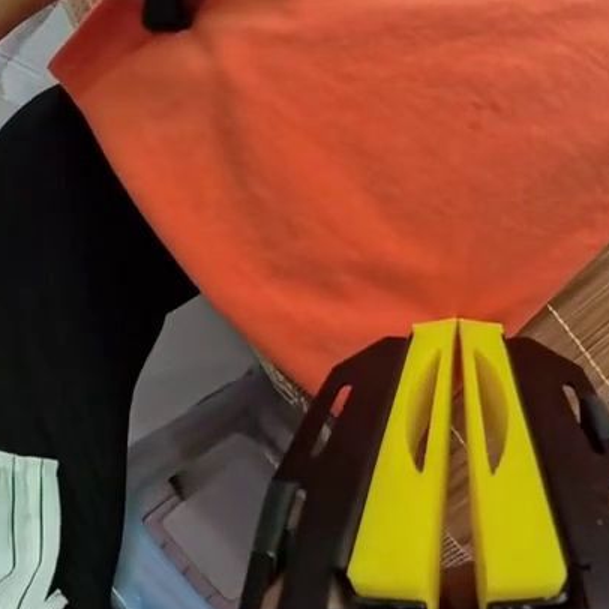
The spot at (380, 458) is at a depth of 0.077 m.
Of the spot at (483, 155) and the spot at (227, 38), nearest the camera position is the spot at (483, 155).
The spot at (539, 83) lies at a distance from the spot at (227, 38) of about 0.135 m.
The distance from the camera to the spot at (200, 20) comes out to 0.183 m.
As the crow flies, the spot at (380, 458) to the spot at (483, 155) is 0.118 m.
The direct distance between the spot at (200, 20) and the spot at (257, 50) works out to 0.045 m.
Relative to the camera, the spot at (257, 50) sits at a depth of 0.168 m.
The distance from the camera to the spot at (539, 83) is 0.132 m.
